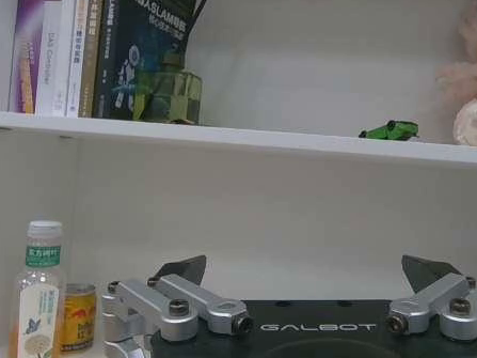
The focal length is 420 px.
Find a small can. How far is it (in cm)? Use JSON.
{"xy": [78, 315], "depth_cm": 62.2}
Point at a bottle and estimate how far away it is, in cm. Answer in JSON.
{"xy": [35, 300], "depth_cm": 53.5}
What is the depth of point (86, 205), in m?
0.774
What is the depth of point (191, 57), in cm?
75.6
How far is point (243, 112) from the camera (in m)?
0.740
